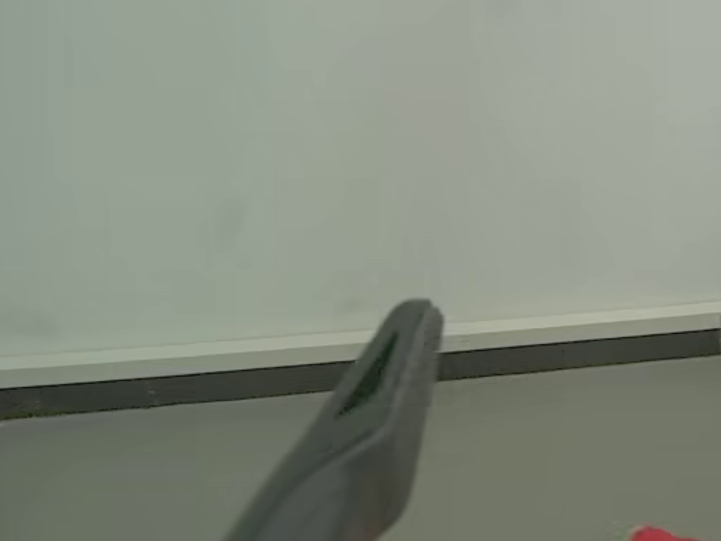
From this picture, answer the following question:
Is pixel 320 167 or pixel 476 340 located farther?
pixel 476 340

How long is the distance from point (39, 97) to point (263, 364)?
276 mm

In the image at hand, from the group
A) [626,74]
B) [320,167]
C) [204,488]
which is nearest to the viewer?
[626,74]

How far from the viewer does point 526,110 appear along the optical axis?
0.518 meters

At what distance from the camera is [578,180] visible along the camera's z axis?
0.552m

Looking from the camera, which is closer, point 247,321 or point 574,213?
point 574,213

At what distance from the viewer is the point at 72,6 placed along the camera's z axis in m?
0.498

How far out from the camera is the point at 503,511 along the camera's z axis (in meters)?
0.581

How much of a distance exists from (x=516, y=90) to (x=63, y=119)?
31.6 centimetres

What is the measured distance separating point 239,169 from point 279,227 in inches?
2.30

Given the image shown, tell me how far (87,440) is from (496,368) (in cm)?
37.5

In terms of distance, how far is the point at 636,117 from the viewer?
0.514 m

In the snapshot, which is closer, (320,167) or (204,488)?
(320,167)

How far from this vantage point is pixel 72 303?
656 mm

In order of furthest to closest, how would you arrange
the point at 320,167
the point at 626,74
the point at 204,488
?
the point at 204,488 > the point at 320,167 > the point at 626,74

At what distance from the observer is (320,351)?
0.670 meters

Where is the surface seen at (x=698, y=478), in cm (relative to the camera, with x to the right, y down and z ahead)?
(29.6, 18.9, 56.8)

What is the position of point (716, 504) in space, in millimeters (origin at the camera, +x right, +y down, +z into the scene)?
(301, 206, 546)

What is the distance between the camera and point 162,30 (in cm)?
50.3

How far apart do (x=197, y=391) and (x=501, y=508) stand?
307 mm

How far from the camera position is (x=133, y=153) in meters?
0.563

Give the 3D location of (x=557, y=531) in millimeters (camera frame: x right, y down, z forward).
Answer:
(160, 219, 558)

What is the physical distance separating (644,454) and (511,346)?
0.161 m
